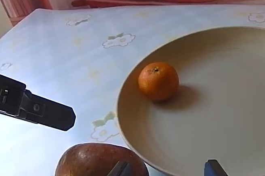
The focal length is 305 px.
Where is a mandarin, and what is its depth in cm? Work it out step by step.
Pixel: (158, 80)
Edges: (137, 85), (178, 78)
Span in the image = sqrt((178 - 137)**2 + (85 - 78)**2) = 42 px
Actual span ~ 3.9 cm
Depth = focal length * actual span / span in the image = 305 * 3.9 / 42 = 28.3 cm
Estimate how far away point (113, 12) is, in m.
0.49
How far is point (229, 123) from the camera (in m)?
0.25
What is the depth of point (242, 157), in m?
0.22
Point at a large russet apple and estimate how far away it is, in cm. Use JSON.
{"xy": [88, 166], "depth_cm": 16.7}
